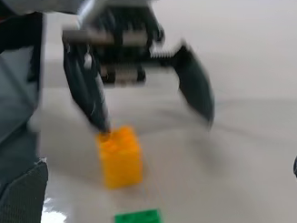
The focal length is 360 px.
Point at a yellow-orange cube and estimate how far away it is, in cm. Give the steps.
Pixel: (120, 157)
Opposite edges: (115, 128), (126, 187)
Apparent size = √((126 - 115)² + (187 - 128)²) = 60 px
True size ≈ 4.9 cm
Distance = focal length × true size / apparent size = 360 × 4.9 / 60 = 29.4 cm
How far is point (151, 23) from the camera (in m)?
0.284
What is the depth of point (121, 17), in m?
0.270
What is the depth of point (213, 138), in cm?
33.4
